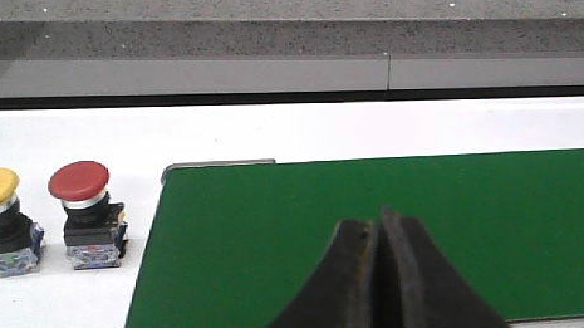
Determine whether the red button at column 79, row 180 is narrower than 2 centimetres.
no
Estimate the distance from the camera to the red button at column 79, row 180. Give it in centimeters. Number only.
42.3
